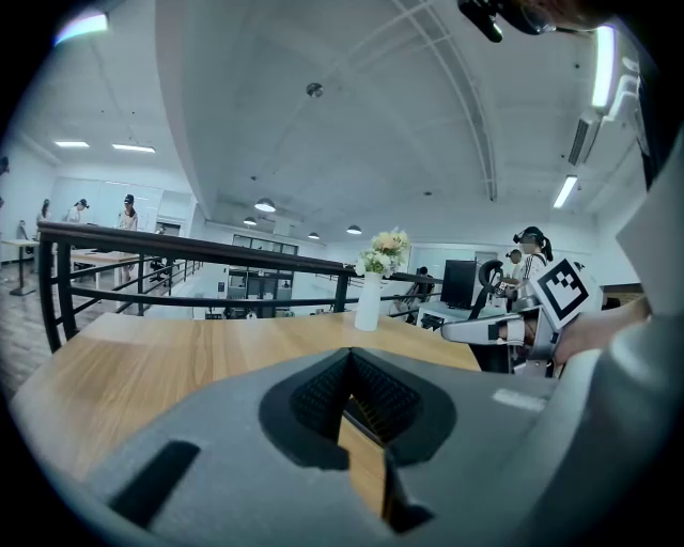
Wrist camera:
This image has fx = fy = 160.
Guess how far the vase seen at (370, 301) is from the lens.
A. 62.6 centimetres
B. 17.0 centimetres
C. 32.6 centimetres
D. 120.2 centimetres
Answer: A.
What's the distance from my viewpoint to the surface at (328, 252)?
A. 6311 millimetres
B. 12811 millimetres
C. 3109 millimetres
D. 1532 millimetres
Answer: A.
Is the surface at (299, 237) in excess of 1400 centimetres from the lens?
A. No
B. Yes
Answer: A.
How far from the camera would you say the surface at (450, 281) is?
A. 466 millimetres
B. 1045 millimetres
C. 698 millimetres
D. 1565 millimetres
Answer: D.
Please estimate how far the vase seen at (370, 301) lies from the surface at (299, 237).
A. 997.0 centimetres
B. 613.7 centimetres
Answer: B.
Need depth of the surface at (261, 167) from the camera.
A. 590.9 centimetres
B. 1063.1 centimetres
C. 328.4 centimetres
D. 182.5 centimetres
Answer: C.
